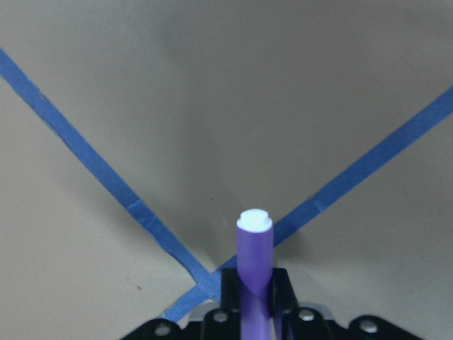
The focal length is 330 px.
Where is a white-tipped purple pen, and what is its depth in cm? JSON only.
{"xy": [255, 230], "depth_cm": 14.2}
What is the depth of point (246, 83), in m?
0.15
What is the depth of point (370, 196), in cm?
16.0
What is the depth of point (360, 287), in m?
0.17
